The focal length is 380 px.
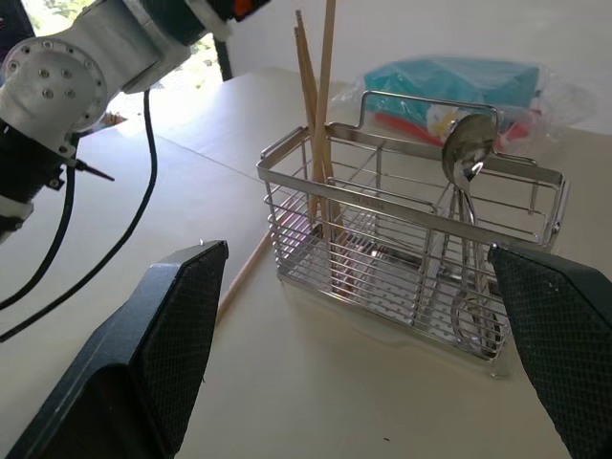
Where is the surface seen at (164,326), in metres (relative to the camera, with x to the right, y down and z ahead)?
(-0.024, 0.017, 0.065)

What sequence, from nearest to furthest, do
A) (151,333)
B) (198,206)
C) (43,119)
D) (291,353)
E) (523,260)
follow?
(151,333) < (523,260) < (43,119) < (291,353) < (198,206)

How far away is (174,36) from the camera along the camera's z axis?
0.256 meters

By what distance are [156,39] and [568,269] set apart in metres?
0.278

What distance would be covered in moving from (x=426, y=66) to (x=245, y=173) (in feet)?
1.201

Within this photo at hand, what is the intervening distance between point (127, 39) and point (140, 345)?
26.2 centimetres

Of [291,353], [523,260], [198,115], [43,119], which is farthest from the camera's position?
[198,115]

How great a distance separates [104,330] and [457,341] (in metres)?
0.294

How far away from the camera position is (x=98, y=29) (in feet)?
0.812

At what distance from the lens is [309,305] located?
14.07 inches

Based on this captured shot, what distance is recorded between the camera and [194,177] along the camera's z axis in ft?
1.888

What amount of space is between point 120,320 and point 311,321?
288 millimetres

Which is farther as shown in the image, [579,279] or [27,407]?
[27,407]

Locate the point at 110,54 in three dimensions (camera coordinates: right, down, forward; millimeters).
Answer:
(-131, -121, 254)

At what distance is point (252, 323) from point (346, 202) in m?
0.159

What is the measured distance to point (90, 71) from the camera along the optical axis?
25.1 cm

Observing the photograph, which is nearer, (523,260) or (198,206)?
(523,260)

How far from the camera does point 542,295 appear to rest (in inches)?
3.06

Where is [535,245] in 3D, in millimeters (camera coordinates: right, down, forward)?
(128, 8, 205)

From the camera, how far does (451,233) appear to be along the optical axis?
230 mm

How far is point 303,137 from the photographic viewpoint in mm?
331

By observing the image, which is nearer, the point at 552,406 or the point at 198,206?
the point at 552,406

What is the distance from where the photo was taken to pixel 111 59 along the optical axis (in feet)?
0.839
